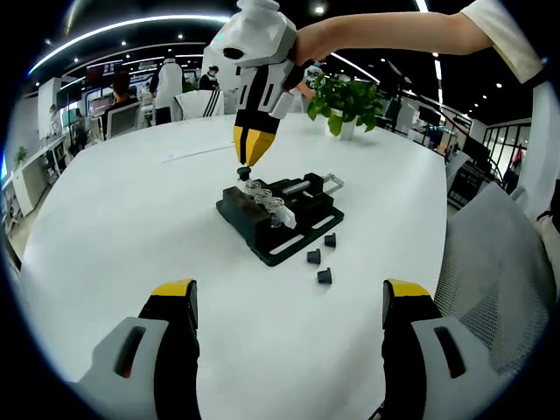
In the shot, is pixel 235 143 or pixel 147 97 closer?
pixel 235 143

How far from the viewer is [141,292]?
0.13 metres

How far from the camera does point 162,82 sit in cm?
133.8

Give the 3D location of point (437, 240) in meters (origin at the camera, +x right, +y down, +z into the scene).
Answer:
(0.293, 0.072, 0.264)

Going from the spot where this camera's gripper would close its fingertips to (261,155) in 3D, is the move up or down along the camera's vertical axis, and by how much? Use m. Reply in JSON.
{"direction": "up", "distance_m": 0.114}

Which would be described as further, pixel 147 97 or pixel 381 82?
pixel 147 97

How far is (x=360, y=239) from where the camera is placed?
25.2cm

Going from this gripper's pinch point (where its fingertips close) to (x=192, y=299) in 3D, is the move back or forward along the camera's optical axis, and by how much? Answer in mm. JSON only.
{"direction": "back", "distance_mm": 32}

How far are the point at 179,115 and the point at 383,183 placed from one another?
1.05 metres

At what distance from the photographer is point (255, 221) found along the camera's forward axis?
0.20 m

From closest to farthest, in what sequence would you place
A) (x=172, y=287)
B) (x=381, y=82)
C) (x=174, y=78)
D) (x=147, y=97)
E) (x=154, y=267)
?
(x=172, y=287)
(x=154, y=267)
(x=174, y=78)
(x=381, y=82)
(x=147, y=97)

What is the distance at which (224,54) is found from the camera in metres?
0.14

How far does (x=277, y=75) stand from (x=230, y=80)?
4.97m

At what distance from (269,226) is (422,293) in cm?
16.5

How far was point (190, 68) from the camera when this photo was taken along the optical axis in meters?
4.07

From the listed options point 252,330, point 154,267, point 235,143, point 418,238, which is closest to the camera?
point 252,330

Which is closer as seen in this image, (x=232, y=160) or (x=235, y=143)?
(x=235, y=143)

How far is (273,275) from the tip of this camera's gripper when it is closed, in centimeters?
7.8

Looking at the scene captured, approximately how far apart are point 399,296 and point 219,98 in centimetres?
123.6

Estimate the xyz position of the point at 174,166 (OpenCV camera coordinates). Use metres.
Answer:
(-0.265, -0.087, 0.378)

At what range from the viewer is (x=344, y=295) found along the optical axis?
173mm

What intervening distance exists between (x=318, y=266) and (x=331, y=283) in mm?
28

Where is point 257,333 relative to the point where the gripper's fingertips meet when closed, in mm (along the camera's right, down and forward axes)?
(-28, 56, 16)

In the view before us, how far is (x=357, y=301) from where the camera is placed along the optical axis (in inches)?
6.58

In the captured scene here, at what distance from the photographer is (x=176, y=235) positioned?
21.2 centimetres

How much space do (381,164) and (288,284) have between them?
1.833ft

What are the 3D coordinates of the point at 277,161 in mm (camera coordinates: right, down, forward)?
(-21, -104, 456)
